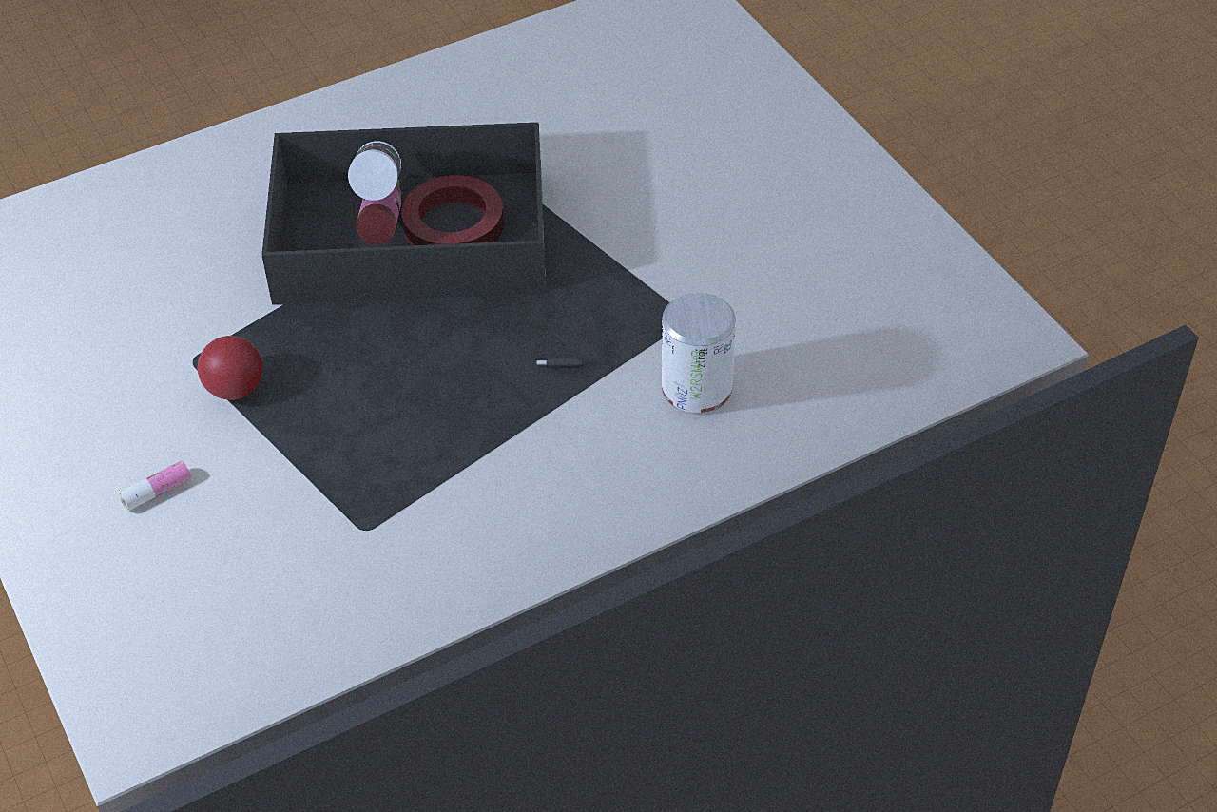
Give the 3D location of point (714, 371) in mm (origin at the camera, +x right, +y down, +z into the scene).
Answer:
(107, -35, 1929)

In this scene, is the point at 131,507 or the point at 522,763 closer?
the point at 522,763

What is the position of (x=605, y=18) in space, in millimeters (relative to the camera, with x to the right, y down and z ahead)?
(-4, -492, 2423)

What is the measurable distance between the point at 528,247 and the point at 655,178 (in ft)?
0.804

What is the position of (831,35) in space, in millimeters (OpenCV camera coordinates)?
(427, -710, 3658)

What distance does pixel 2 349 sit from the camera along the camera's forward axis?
205.2 cm

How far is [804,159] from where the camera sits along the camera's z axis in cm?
223.8

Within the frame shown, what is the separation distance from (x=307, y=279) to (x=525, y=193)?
0.945ft

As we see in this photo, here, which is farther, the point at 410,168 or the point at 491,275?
the point at 410,168

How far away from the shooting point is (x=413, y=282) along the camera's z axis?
2075 mm

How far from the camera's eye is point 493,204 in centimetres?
215.2

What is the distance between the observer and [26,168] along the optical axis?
3435 mm

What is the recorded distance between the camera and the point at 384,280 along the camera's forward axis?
6.793 feet

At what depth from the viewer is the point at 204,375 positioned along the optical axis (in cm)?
195.8

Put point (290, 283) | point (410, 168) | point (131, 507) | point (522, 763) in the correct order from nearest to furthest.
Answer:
point (522, 763) → point (131, 507) → point (290, 283) → point (410, 168)

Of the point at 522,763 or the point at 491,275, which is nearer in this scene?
the point at 522,763

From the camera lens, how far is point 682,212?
2181mm

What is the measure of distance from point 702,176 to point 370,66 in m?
1.550

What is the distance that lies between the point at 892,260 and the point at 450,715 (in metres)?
0.787

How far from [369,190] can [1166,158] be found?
1.874m

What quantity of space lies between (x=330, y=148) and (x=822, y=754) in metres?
0.875

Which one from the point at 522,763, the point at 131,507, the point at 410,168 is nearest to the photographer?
the point at 522,763

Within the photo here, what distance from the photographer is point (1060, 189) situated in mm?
3359
